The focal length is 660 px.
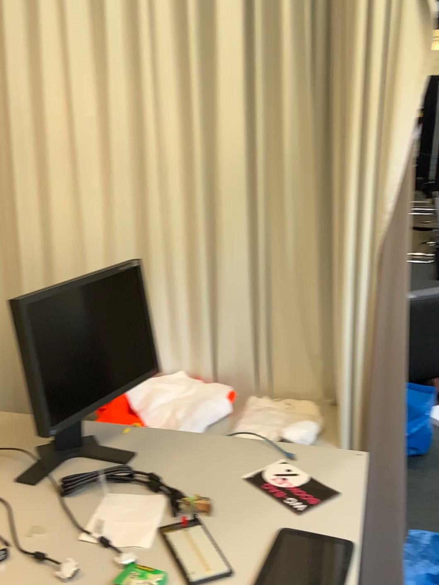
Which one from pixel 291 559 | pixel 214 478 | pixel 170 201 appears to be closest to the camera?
pixel 291 559

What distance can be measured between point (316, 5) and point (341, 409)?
121cm

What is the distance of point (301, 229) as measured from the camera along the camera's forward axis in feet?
6.96

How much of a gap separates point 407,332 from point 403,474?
1044 mm

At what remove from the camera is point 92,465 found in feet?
5.94

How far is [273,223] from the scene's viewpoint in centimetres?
213

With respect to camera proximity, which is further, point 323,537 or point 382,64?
point 382,64

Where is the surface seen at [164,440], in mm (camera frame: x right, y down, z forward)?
(-161, 436, 1986)

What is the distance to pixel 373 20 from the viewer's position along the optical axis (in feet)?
5.76

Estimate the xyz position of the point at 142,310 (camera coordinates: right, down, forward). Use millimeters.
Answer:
(-235, 53, 2043)

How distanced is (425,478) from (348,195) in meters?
1.85

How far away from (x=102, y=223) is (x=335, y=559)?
135 cm

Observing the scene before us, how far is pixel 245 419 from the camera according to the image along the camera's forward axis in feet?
7.26

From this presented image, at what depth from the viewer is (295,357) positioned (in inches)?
90.7

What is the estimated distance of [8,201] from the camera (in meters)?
2.28

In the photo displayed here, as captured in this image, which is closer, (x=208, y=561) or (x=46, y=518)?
(x=208, y=561)

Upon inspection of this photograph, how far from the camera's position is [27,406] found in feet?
6.07

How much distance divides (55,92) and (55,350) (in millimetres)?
896

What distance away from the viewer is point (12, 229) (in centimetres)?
231

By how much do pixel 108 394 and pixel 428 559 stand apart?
1.44m

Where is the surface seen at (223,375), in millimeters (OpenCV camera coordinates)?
(15, 297, 2399)

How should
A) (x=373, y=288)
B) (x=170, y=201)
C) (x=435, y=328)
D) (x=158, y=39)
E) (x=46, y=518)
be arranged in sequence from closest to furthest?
(x=46, y=518) < (x=373, y=288) < (x=158, y=39) < (x=170, y=201) < (x=435, y=328)

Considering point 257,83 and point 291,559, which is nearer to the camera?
point 291,559
